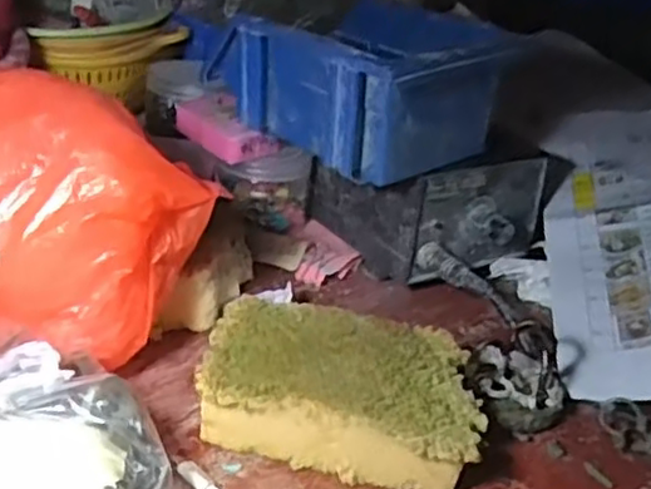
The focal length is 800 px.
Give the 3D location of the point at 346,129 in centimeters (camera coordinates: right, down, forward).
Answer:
(1.2, -6.6, 46.3)

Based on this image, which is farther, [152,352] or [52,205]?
[152,352]

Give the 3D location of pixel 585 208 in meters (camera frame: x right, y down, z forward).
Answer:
(0.186, -0.025, 0.578)

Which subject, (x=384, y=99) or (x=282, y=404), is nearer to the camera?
(x=282, y=404)

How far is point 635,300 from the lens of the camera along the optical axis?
0.502 m

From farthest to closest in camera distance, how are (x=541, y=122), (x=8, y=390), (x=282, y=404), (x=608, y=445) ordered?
(x=541, y=122), (x=608, y=445), (x=282, y=404), (x=8, y=390)

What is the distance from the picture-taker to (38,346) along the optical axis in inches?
13.60

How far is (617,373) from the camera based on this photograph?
1.521 feet

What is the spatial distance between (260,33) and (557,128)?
0.297m

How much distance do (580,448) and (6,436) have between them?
0.958 ft

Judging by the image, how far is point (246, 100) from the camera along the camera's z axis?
1.738ft

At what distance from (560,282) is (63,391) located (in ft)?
1.097

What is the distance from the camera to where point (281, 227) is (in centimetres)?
58.4

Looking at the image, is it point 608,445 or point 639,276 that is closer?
point 608,445

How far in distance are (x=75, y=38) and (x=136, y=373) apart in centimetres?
34.1

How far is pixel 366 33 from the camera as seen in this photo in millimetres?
594

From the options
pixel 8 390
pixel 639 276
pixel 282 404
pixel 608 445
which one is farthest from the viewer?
pixel 639 276

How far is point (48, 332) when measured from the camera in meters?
0.391

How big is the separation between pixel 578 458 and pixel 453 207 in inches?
7.19

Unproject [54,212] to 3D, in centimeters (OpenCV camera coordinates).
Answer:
(-12.8, -1.5, 37.4)

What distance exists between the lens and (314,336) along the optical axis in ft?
1.366

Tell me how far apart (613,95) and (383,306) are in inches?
13.68

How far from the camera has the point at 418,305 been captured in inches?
21.30
